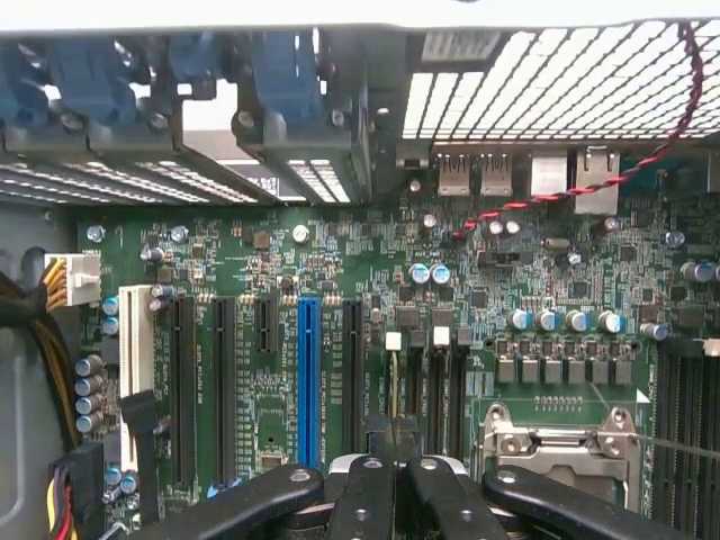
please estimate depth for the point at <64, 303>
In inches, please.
7.6 in
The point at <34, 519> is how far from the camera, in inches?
7.8 in
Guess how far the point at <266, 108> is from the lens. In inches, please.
3.8 in
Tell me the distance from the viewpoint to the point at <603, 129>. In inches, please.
6.1 in
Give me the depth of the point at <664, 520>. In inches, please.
8.0 in
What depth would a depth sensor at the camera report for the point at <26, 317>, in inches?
6.5 in
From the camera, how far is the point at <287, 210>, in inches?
8.2 in
